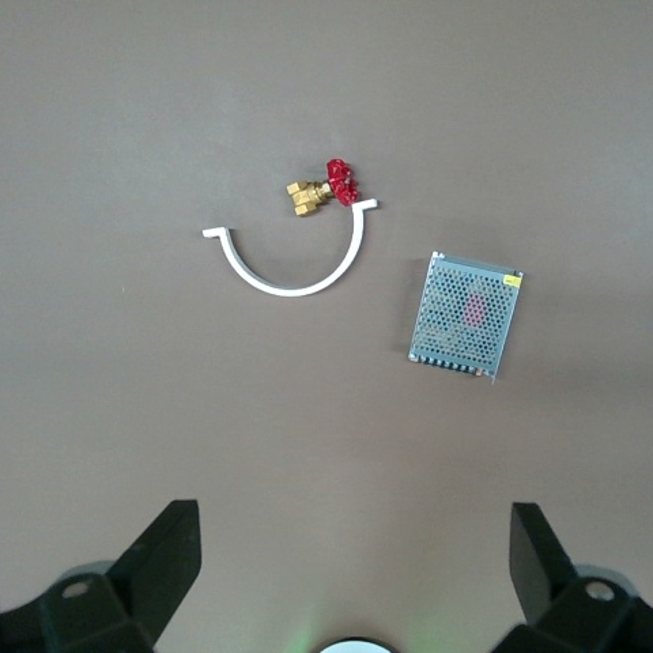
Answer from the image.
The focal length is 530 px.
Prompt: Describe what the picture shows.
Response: A brass valve with a red handle, a white U-shaped bracket and a perforated metal box lie on a plain grey-brown surface, with two black gripper fingers at the bottom of the view.

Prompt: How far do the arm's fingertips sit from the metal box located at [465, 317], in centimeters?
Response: 44.5

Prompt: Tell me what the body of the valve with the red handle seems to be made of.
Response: It seems to be made of brass.

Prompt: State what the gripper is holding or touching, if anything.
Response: Nothing

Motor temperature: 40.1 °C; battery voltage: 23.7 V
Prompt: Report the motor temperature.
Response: The motor temperature is 40.1 °C.

